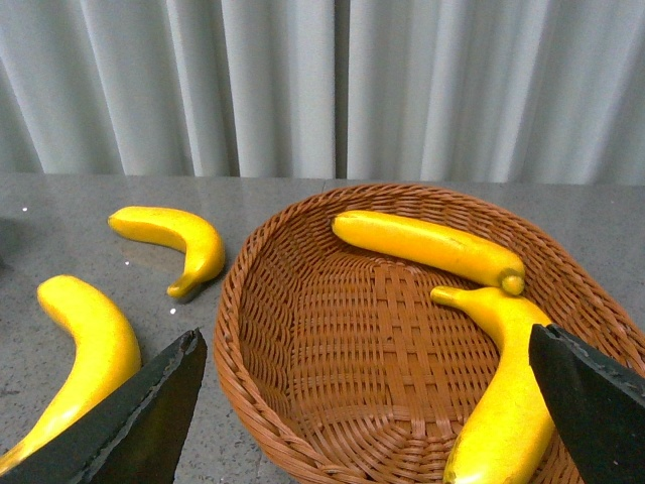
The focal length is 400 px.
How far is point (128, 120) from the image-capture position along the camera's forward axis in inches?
24.63

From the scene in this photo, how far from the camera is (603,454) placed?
7.8 cm

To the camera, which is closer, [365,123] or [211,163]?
[365,123]

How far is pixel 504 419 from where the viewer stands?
0.20 metres

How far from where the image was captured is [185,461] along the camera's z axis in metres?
0.24

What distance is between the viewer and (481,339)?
315 millimetres

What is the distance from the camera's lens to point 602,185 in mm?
620

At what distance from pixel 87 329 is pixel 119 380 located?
60mm

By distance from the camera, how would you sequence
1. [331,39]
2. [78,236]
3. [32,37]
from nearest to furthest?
1. [78,236]
2. [331,39]
3. [32,37]

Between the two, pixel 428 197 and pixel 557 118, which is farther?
pixel 557 118

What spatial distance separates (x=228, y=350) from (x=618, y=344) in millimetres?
235

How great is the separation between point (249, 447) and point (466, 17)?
56.2 centimetres

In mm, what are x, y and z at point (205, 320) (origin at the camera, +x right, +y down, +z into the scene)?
(-102, 63, 347)

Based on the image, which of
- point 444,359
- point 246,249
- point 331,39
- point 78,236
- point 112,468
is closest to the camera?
point 112,468

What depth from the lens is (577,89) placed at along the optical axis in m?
0.58

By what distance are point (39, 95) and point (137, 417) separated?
0.74m

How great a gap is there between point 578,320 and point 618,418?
24.0cm

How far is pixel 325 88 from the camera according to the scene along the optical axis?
1.911ft

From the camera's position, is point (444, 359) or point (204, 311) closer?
point (444, 359)

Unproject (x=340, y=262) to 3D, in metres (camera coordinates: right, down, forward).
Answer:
(0.017, 0.016, 0.406)

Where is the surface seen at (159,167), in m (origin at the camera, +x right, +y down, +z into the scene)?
(-0.278, -0.135, 0.681)

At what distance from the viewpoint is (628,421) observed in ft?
0.23

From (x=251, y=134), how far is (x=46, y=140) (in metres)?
0.34
